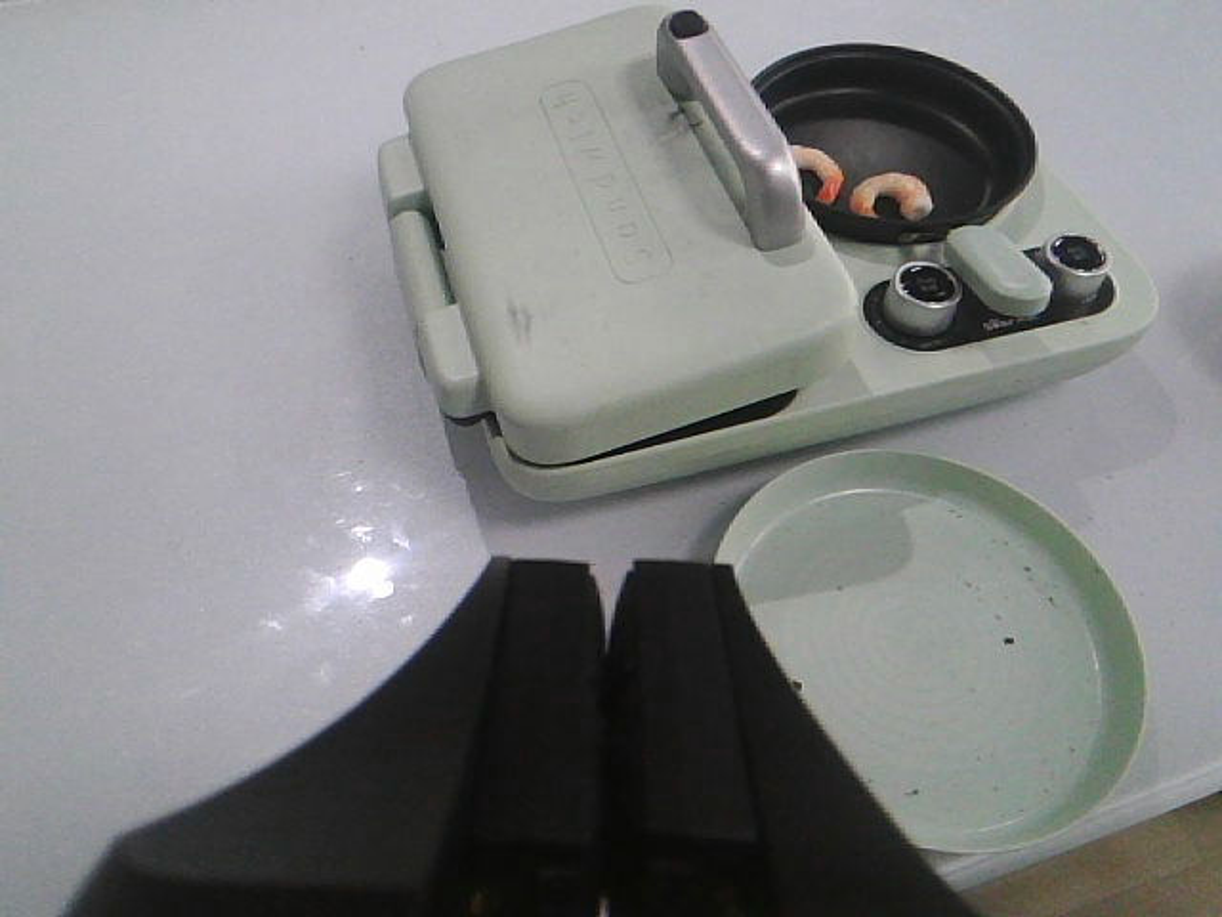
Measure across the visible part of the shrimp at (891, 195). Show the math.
Actual span: about 4.2 cm
Edge pixels: (852, 191), (930, 199)
Apparent span = sqrt((930 - 852)^2 + (199 - 191)^2) = 78 px
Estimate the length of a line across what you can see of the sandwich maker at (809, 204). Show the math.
Actual span: about 35.4 cm
Edge pixels: (408, 303), (1033, 149)
Apparent span = sqrt((1033 - 408)^2 + (303 - 149)^2) = 644 px
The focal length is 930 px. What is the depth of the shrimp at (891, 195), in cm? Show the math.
Depth = focal length * actual span / apparent span = 930 * 4.2 / 78 = 50.1 cm
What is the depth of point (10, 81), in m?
0.675
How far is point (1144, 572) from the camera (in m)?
0.450
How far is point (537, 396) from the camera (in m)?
0.387
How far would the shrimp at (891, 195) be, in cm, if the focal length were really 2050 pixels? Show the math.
Depth = focal length * actual span / apparent span = 2050 * 4.2 / 78 = 110.4 cm
